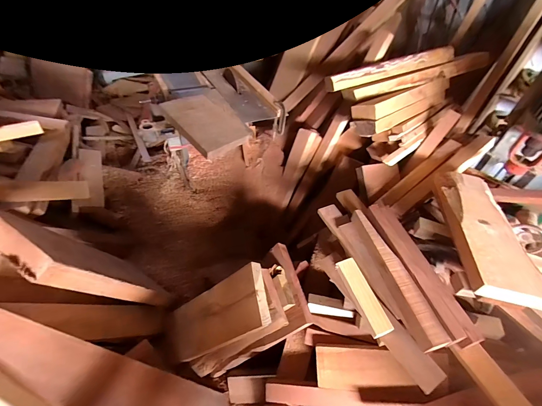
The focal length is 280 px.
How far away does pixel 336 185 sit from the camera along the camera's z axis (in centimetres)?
130.5

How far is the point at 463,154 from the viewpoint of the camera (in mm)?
1070

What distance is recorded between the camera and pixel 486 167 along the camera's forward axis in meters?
1.211

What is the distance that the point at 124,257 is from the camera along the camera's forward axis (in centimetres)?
135.3

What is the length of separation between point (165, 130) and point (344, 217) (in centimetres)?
103.1

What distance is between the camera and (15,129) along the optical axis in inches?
43.16

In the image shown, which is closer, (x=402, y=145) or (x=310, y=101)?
(x=402, y=145)

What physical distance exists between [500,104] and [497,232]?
2.976 feet

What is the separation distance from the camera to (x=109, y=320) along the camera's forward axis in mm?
1059

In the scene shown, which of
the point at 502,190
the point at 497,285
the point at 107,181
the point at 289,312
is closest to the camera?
the point at 497,285

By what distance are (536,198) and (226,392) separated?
1340 millimetres

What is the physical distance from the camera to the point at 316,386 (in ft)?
2.823

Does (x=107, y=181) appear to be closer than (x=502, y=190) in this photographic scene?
No

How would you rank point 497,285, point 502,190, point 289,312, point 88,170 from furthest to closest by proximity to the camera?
point 88,170, point 502,190, point 289,312, point 497,285

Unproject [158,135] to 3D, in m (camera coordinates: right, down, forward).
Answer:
(-0.612, -0.367, 1.524)

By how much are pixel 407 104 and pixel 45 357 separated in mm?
1423

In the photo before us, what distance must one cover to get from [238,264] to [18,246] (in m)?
0.890

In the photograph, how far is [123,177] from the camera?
1.662 metres

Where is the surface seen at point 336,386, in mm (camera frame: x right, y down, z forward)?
(196, 549, 842)

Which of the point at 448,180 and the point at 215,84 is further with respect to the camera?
the point at 215,84

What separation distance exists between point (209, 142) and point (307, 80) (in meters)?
0.774

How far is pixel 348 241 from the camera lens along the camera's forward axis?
0.929m

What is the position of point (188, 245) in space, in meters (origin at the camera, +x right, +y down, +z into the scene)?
(-0.434, 0.222, 1.484)
